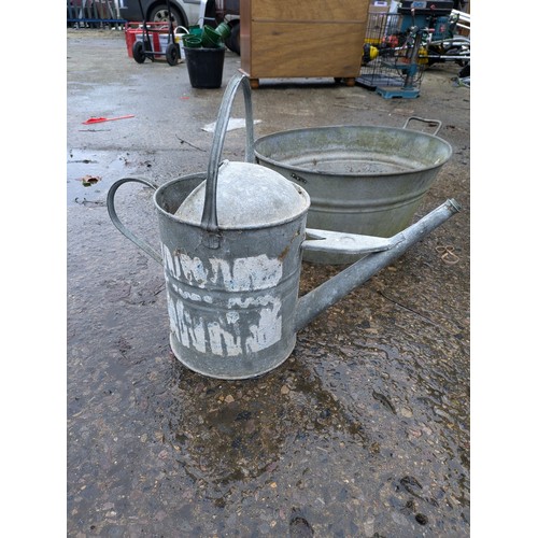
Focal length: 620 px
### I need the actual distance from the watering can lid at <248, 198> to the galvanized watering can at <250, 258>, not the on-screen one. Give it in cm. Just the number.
10.5

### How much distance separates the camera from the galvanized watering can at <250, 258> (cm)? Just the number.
107.9

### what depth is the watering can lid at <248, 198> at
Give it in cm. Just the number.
108.2

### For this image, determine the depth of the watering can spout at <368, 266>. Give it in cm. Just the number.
121.3

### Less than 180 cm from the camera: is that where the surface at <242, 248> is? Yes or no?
yes

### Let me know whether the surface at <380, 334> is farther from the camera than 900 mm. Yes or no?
yes

